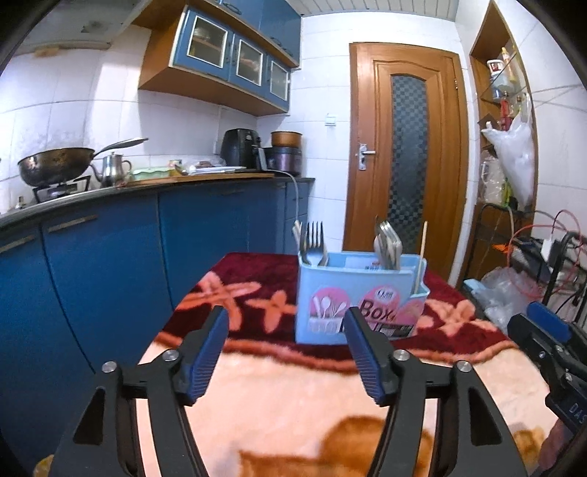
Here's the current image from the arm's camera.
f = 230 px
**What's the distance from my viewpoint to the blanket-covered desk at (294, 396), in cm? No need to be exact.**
20

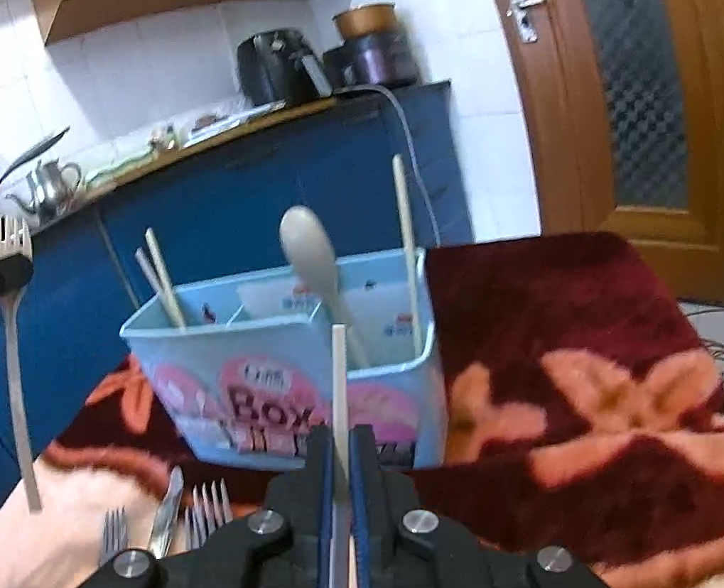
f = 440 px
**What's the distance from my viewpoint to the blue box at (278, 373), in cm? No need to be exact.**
22

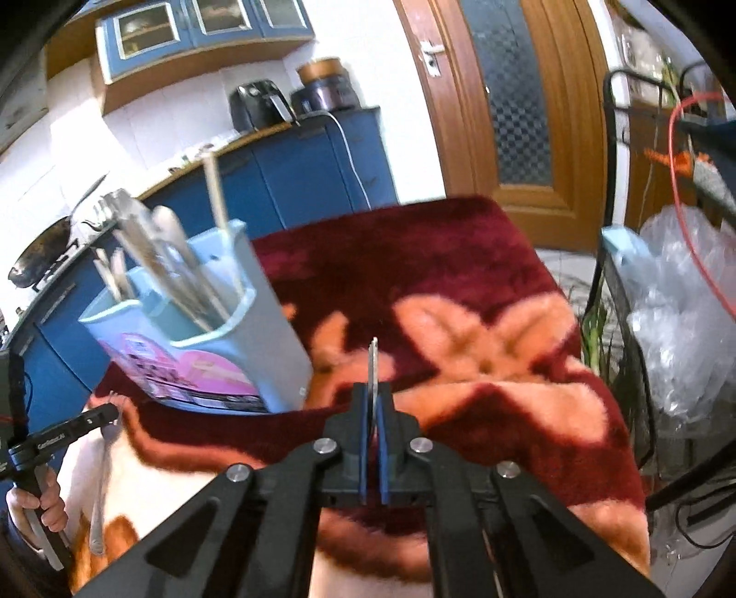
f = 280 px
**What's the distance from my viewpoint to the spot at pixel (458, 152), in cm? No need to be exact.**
104

